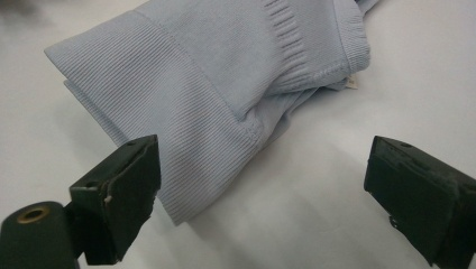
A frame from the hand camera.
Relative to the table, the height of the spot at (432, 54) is 0.0 cm.
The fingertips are 3.2 cm off the table.
